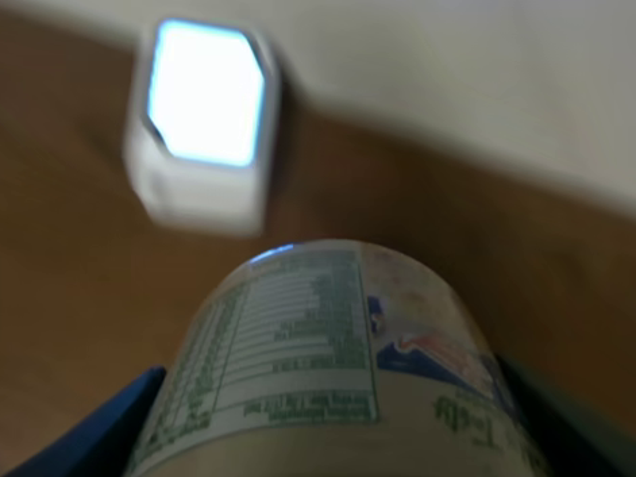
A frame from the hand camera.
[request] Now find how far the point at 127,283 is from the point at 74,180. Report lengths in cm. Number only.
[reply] 9.5
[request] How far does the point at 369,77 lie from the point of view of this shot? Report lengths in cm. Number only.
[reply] 37.7
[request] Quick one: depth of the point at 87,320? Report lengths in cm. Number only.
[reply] 30.4
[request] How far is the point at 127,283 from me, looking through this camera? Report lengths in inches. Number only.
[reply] 12.5
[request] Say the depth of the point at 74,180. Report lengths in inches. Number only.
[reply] 13.4
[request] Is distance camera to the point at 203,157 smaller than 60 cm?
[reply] Yes.
